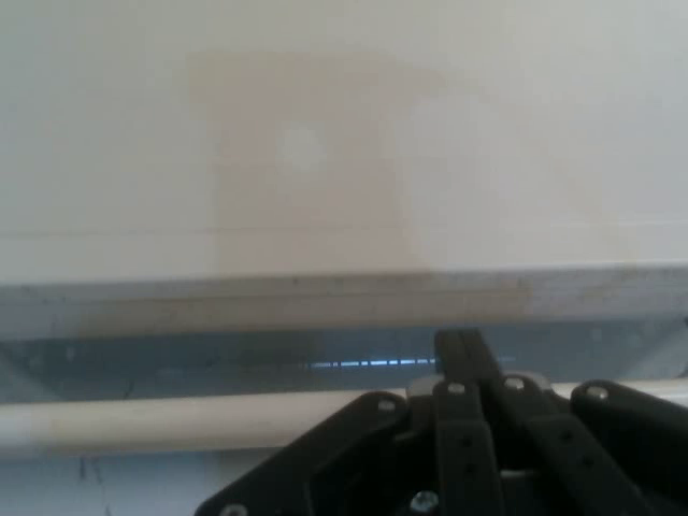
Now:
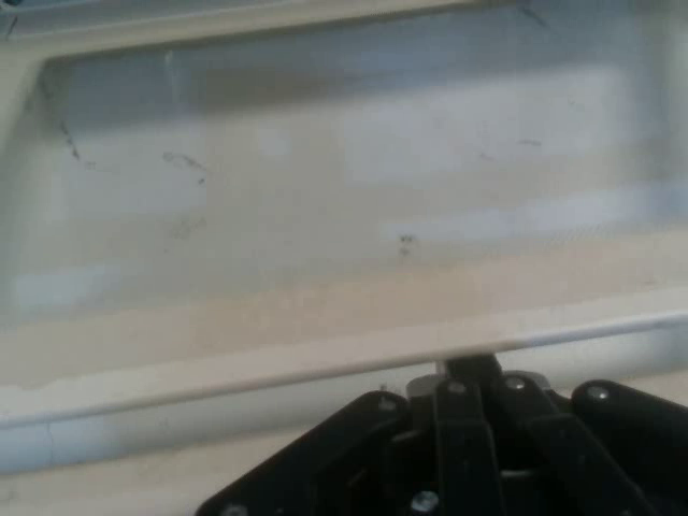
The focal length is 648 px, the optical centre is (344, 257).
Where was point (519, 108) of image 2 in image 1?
out of view
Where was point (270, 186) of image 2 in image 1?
out of view
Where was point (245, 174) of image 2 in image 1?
out of view
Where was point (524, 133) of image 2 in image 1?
out of view
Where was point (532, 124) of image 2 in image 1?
out of view
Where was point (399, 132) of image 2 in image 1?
out of view
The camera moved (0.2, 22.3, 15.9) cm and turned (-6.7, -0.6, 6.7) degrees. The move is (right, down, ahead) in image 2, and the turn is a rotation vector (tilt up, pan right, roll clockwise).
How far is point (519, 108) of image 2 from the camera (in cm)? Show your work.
Same point in image 1: out of view, so can't triangulate
Depth by eye ≈ 35.0 cm
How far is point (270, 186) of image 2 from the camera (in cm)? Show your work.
Same point in image 1: out of view, so can't triangulate
Depth by eye ≈ 33.5 cm
